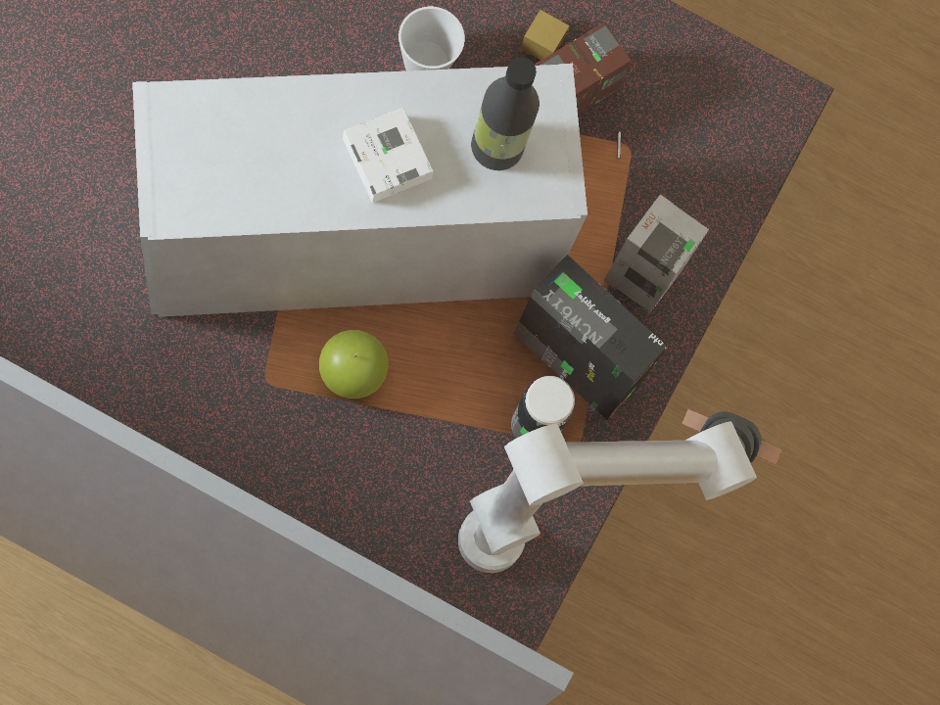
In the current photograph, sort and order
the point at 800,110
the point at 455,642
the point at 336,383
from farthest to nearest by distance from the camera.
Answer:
the point at 800,110, the point at 336,383, the point at 455,642

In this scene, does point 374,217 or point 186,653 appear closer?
point 374,217

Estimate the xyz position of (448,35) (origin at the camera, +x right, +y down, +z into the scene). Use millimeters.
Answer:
(-27, -402, 2908)

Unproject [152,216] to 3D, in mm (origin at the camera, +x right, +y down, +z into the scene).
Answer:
(-349, -149, 2517)

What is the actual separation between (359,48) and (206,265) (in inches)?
17.89

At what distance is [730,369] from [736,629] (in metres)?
0.419

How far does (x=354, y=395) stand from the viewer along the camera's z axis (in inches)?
109.24

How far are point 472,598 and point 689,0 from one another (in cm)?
143.8

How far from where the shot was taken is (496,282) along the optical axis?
279.9cm

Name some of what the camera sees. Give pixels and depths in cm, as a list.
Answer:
- bottle [506,117]: 242.1 cm

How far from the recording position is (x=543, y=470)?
232.5 centimetres

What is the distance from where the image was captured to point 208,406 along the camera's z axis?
2803 mm

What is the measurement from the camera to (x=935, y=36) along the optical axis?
387.3 centimetres

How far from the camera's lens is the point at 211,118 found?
2552mm

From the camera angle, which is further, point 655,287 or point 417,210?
point 655,287

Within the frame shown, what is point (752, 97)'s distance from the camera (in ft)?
9.752

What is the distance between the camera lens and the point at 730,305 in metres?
3.721

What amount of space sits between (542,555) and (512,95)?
2.174 feet
